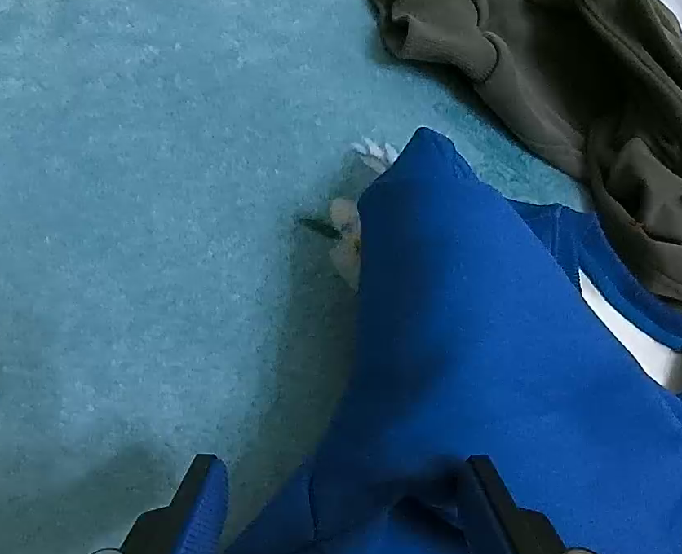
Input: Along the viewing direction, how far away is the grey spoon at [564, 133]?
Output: This image doesn't seem to have a grey spoon in it.
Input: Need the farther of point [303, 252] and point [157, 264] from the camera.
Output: Point [303, 252].
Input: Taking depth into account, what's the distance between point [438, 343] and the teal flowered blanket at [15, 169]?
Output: 6.0 inches.
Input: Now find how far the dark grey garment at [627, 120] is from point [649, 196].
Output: 2.2 inches.
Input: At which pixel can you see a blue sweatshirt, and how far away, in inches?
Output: [505, 365], 6.1 inches
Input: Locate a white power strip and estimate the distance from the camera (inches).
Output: I can't see the white power strip here.
